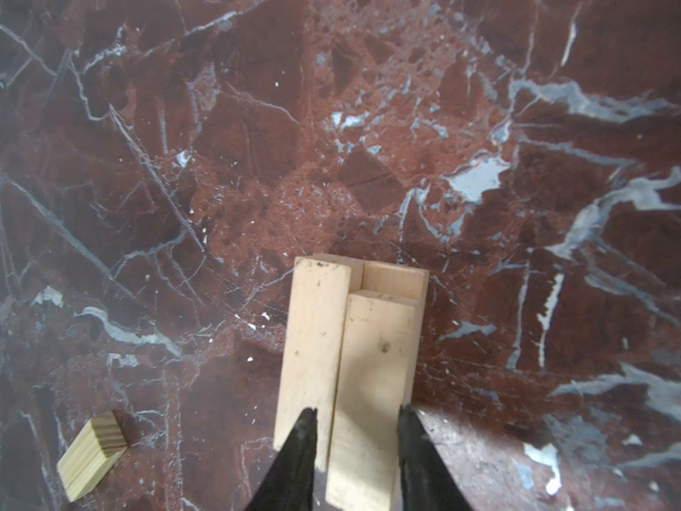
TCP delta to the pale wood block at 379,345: Right by 1.0 centimetres, up by 1.6 centimetres, forward by 1.5 centimetres
